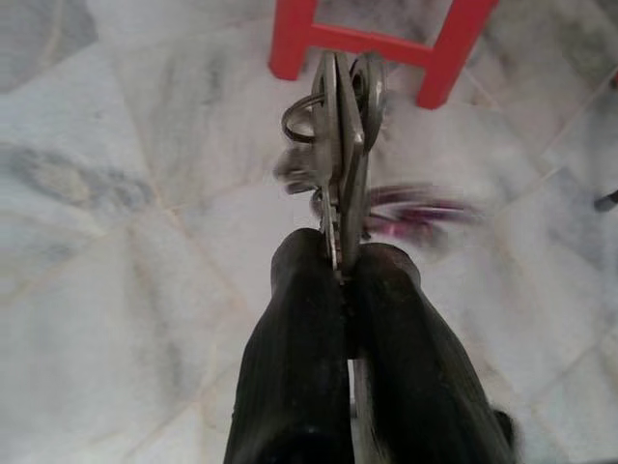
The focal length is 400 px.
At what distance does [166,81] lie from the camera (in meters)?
0.745

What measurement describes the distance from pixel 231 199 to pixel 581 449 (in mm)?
723

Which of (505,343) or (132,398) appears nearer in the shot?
(132,398)

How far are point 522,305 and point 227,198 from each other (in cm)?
56.5

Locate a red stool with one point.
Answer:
(373,39)

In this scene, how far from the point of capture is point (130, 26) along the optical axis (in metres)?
0.783

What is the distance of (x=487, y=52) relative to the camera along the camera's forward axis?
2.763ft

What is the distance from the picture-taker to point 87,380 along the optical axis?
59.3 cm

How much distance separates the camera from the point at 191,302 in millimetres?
637

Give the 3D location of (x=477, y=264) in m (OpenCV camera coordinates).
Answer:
(0.302, 0.061, 0.722)

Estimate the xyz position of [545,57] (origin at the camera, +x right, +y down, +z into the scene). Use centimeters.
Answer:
(50.5, -37.8, 85.2)

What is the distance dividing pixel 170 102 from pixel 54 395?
20.48 inches

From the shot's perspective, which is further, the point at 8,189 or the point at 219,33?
the point at 219,33

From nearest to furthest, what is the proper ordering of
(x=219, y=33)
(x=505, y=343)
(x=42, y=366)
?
(x=42, y=366) < (x=505, y=343) < (x=219, y=33)

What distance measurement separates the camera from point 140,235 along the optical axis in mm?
654

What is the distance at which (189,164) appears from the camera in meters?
0.695

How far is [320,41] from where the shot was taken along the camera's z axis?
2.127ft

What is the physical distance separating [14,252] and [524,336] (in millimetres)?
870
